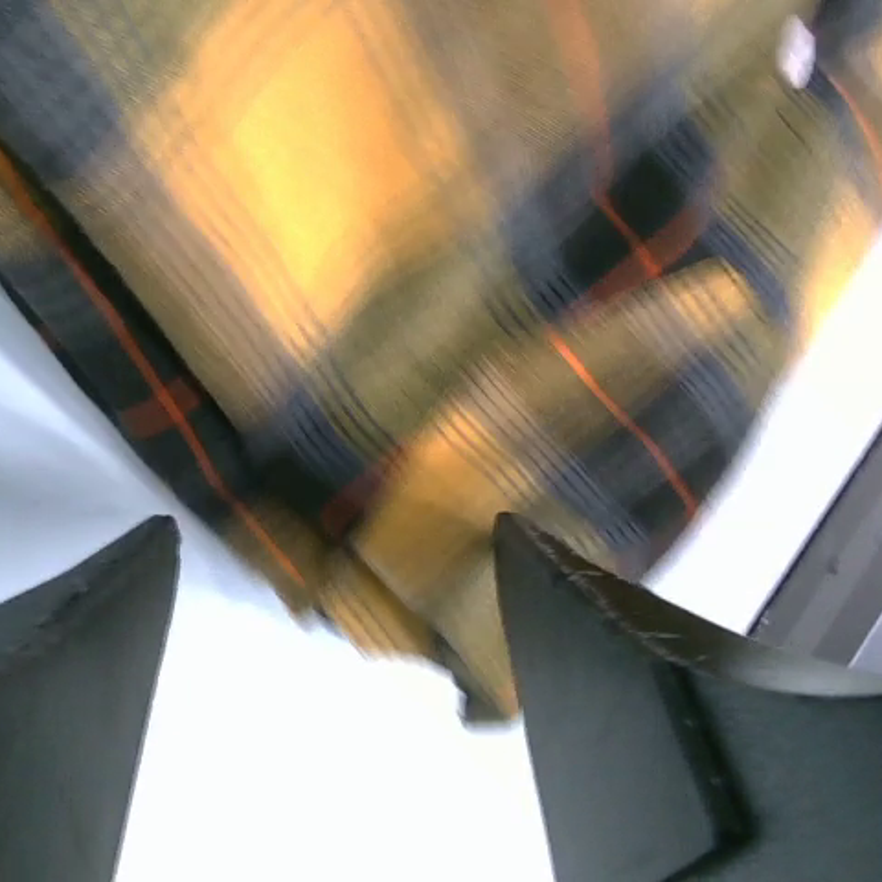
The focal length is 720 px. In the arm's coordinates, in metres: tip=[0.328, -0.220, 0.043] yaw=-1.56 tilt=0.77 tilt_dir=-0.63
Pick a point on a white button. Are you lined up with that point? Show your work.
White button: pixel (798, 45)
Spot straight below the gripper: (284, 496)
Offset right in the picture ≈ 0.134 m
Offset up in the picture ≈ 0.103 m
Picture right, in the arm's axes = (cos(yaw), sin(yaw)) = (cos(-1.56), sin(-1.56)) = (0.011, -1.000)
Picture up, in the arm's axes = (-sin(yaw), cos(yaw)) = (1.000, 0.011)
Move = offset right × picture right + offset up × picture up = 0.134 × (0.011, -1.000) + 0.103 × (1.000, 0.011) = (0.104, -0.133) m
Target = tip + move = (0.328, -0.220) + (0.104, -0.133) = (0.432, -0.353) m
Length of the move = √(0.104² + (-0.133)²) = 0.169 m
Lined up (within 0.02 m)? 0.169 ≥ 0.02, so no
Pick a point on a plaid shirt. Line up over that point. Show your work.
Plaid shirt: pixel (401, 271)
Spot straight below the gripper: (284, 496)
Offset right in the picture ≈ 0.024 m
Offset up in the picture ≈ 0.051 m
Picture right, in the arm's axes = (cos(yaw), sin(yaw)) = (cos(-1.56), sin(-1.56)) = (0.011, -1.000)
Picture up, in the arm's axes = (-sin(yaw), cos(yaw)) = (1.000, 0.011)
Move = offset right × picture right + offset up × picture up = 0.024 × (0.011, -1.000) + 0.051 × (1.000, 0.011) = (0.051, -0.023) m
Target = tip + move = (0.328, -0.220) + (0.051, -0.023) = (0.379, -0.243) m
Length of the move = √(0.051² + (-0.023)²) = 0.056 m
Lined up already (within 0.02 m)? 0.056 ≥ 0.02, so no
